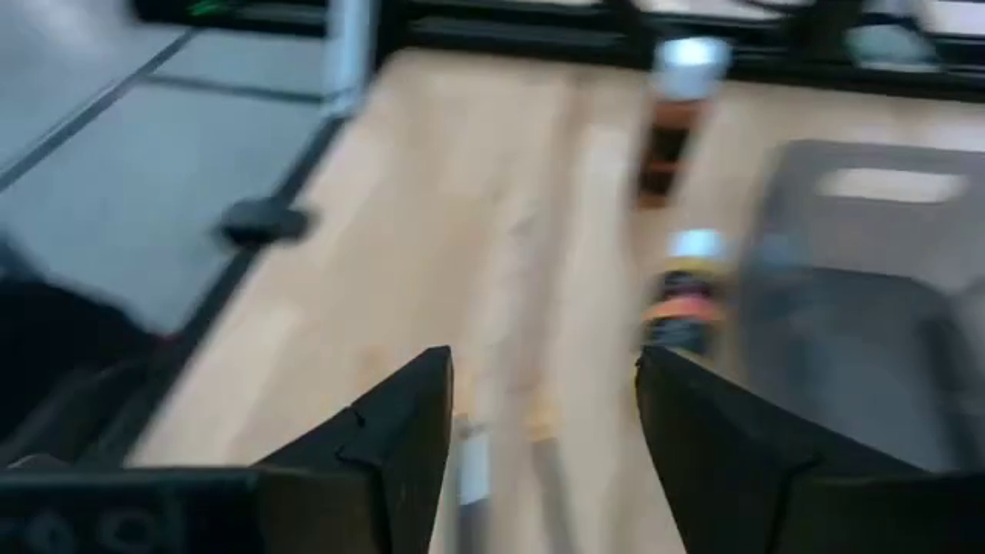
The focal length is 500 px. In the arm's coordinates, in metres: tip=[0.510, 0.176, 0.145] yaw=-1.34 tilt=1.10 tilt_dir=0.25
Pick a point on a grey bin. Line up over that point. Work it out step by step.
Grey bin: at (884, 308)
Spot straight below the gripper: (537, 543)
Error right in the image ≈ 0.196 m
Error up in the image ≈ 0.114 m
Image right, in the arm's axes = (cos(yaw), sin(yaw)) = (cos(-1.34), sin(-1.34)) = (0.229, -0.973)
Image up, in the arm's axes = (-sin(yaw), cos(yaw)) = (0.973, 0.229)
Move = error right * image right + error up * image up = 0.196 * (0.229, -0.973) + 0.114 * (0.973, 0.229) = (0.156, -0.165) m
New position = tip + move = (0.510, 0.176) + (0.156, -0.165) = (0.666, 0.011) m
Length of the move = sqrt(0.156^2 + (-0.165)^2) = 0.227 m
Already lined up (within 0.02 m)? 0.227 >= 0.02, so no
